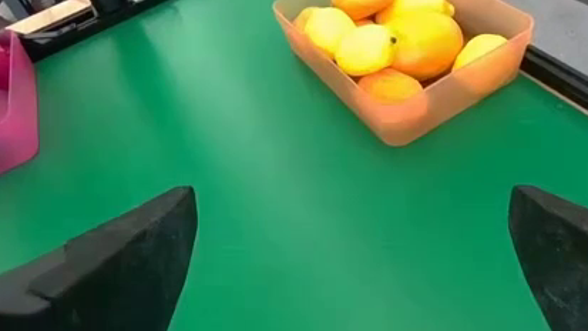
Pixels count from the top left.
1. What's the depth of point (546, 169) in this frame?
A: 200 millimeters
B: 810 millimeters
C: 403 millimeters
C: 403 millimeters
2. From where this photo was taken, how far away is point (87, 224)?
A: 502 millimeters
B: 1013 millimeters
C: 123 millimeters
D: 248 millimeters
A: 502 millimeters
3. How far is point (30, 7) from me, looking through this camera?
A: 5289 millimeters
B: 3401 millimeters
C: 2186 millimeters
C: 2186 millimeters
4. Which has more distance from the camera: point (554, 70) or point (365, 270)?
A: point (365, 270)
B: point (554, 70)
B: point (554, 70)
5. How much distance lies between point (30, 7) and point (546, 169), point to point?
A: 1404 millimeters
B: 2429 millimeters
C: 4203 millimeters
B: 2429 millimeters
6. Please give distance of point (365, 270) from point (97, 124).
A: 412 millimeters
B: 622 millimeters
A: 412 millimeters
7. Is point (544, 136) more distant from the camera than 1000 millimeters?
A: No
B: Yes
A: No
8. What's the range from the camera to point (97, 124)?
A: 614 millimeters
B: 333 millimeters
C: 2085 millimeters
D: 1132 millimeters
A: 614 millimeters
